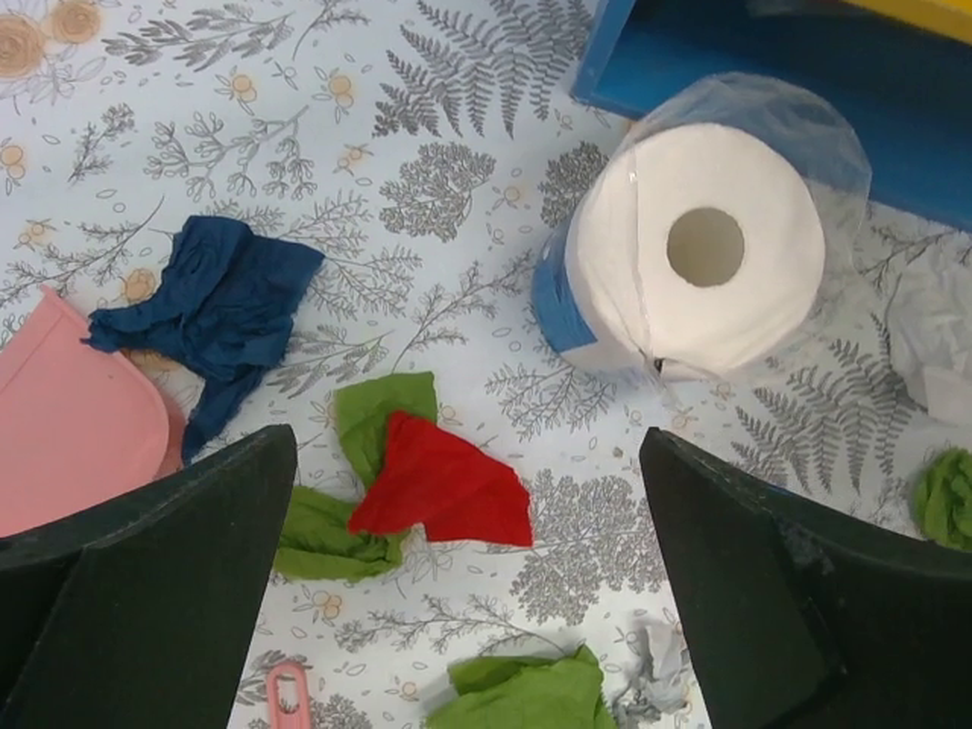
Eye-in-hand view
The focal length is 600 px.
Considering the pink handle and the white paper roll, the object closer to the gripper's fingertips is the white paper roll.
The pink dustpan, compared to the white paper roll, appears on the left side in the image.
the on-screen vertical direction for getting the pink dustpan to the pink handle is down
